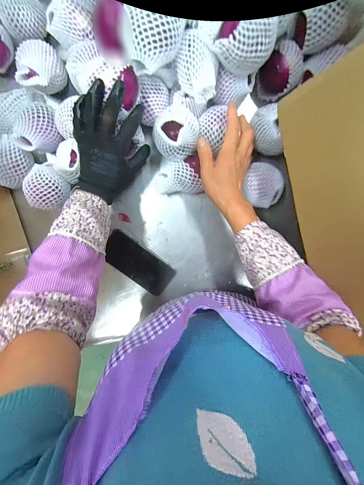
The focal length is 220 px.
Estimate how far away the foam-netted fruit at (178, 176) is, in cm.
44.8
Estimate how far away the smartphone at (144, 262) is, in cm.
51.2
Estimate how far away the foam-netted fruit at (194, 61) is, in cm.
35.8
